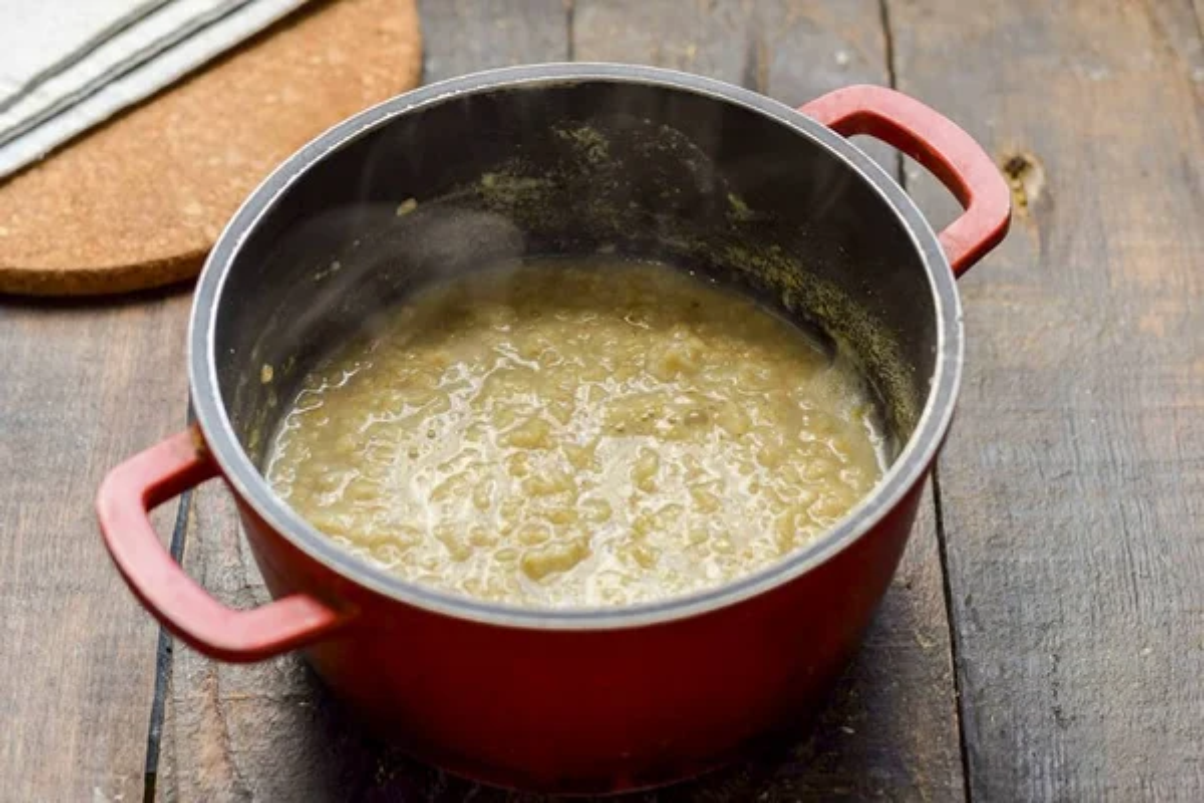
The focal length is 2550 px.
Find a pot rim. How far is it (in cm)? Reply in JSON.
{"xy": [568, 617], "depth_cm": 66.9}
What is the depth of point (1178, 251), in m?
0.92
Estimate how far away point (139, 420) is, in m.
0.87
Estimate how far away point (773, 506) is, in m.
0.79
